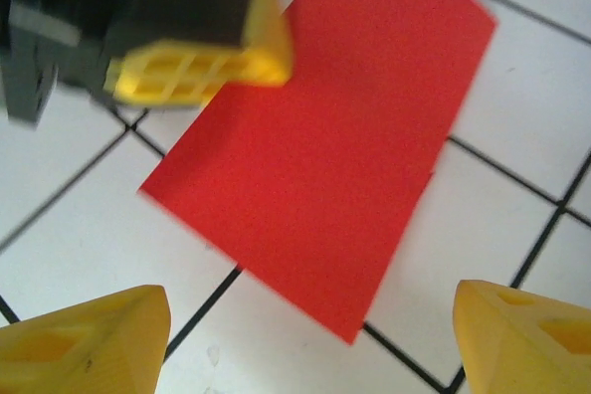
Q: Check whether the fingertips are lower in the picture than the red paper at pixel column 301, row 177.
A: yes
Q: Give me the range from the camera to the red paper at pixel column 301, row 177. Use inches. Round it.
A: about 6 in
